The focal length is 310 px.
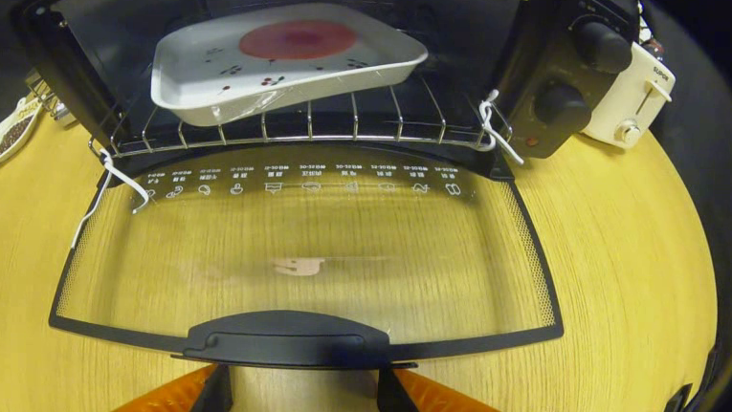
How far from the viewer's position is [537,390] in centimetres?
11.7

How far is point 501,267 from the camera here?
164 millimetres

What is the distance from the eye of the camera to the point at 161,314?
0.123m

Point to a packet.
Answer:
[3,138]

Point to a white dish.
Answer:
(282, 71)

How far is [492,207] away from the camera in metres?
0.193

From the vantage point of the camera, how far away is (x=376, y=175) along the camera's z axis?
201mm

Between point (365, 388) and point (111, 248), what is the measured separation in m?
0.178

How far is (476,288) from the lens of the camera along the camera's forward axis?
15.3 cm

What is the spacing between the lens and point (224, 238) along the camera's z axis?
0.521 feet

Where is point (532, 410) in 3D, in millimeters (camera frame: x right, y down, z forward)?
(99, 117, 109)

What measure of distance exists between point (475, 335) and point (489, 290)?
30 mm

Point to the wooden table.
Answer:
(627, 276)

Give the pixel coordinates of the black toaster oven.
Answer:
[550, 18]

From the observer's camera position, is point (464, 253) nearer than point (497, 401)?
No

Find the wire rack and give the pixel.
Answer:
(359,123)

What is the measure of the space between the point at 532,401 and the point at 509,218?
130 mm

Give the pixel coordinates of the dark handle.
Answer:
(287, 338)

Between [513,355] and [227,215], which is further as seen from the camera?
[227,215]

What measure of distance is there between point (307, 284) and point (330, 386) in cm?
6.0

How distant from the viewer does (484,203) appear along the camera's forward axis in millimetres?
194

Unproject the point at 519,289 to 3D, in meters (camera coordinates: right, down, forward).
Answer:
(0.091, 0.051, 0.157)
